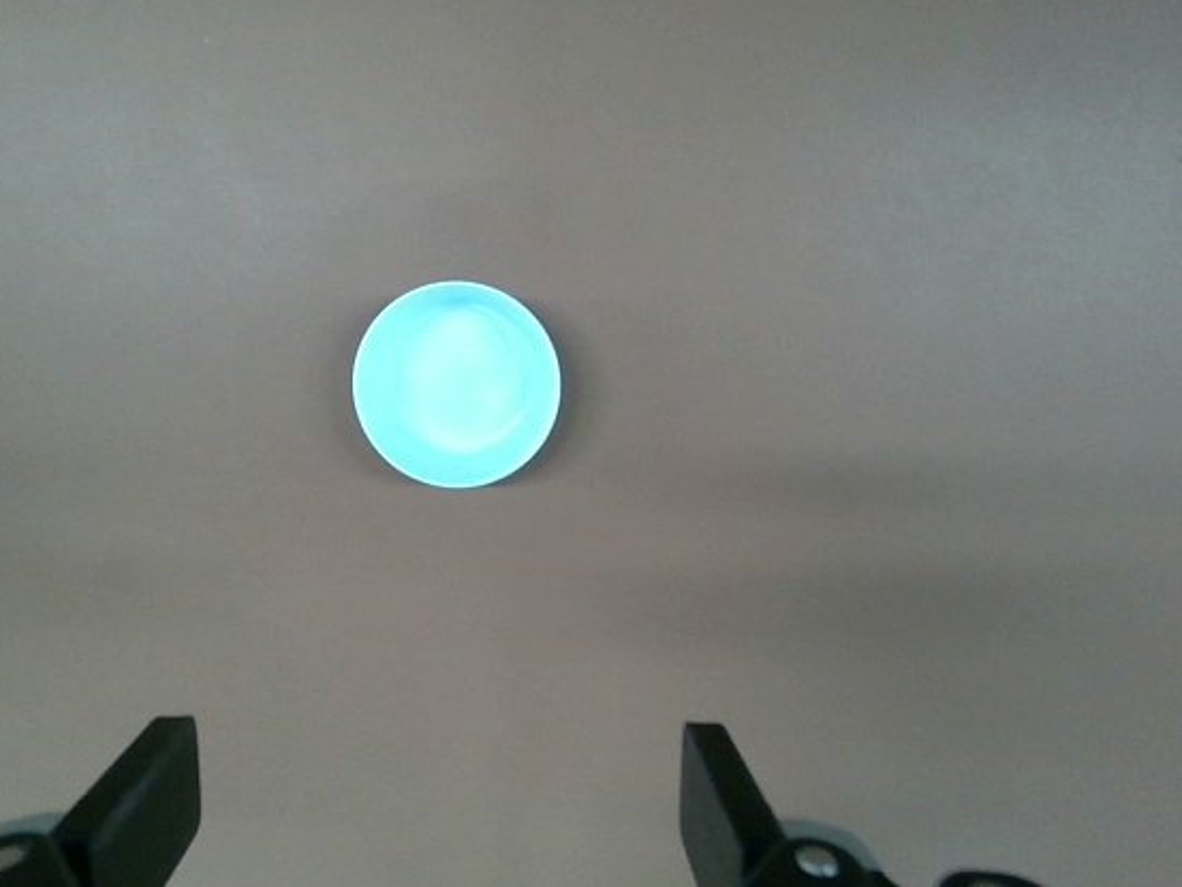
the blue bowl measured width: 12 centimetres.
